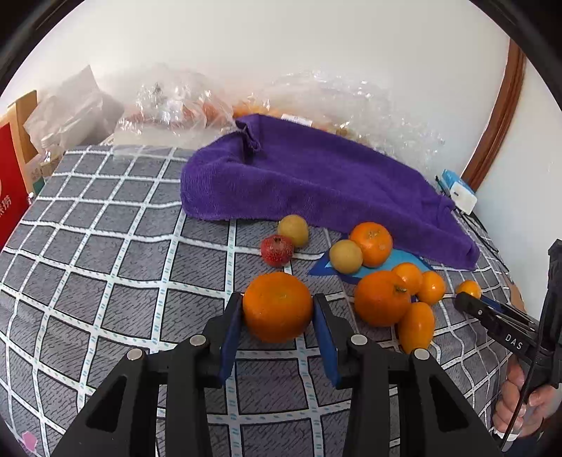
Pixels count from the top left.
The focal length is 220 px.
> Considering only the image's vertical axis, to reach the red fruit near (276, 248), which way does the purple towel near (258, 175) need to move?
down
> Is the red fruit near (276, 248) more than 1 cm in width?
yep
